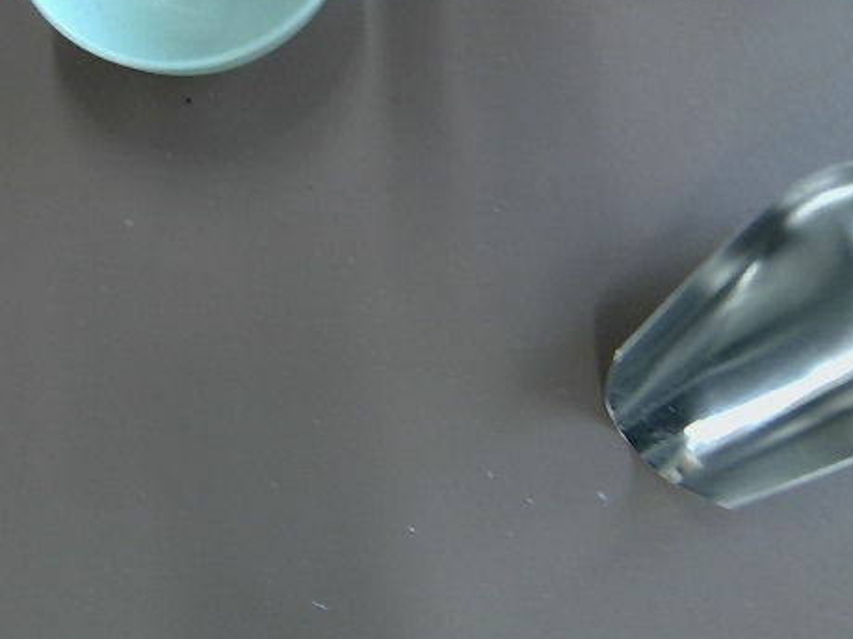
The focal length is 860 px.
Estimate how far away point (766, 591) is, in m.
0.328
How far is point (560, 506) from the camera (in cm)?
33.7
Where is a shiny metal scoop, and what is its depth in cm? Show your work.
Location: (775, 370)
Edges: (742, 233), (836, 467)
Apparent size = sqrt((836 - 742)^2 + (467 - 233)^2) = 252 px
Real size ≈ 9.3 cm
Distance from the camera = focal length * real size / apparent size = 860 * 9.3 / 252 = 31.7 cm
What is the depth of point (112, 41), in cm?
33.1
